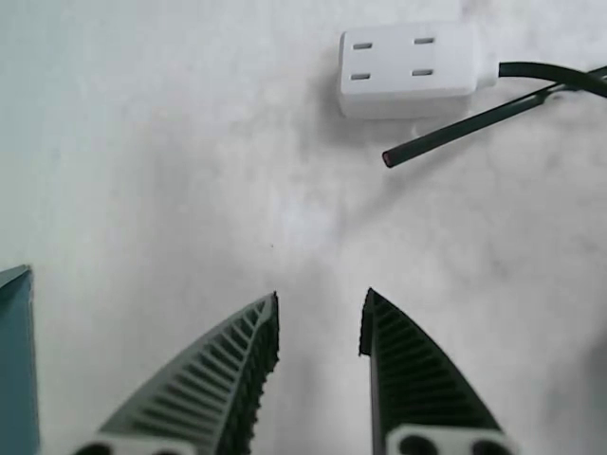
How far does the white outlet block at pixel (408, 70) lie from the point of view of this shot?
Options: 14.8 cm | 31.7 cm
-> 14.8 cm
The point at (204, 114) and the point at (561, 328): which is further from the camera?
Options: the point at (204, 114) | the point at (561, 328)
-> the point at (204, 114)
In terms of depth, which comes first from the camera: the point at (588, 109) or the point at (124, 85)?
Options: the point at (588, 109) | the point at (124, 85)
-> the point at (588, 109)
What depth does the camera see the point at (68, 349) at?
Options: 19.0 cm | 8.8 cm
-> 19.0 cm
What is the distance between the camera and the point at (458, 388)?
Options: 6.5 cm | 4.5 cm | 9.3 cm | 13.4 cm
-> 9.3 cm
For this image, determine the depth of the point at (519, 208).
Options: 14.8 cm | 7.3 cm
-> 14.8 cm
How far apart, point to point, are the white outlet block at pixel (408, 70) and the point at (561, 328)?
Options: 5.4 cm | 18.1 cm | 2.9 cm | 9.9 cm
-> 9.9 cm
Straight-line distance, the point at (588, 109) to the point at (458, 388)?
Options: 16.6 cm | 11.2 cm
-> 11.2 cm
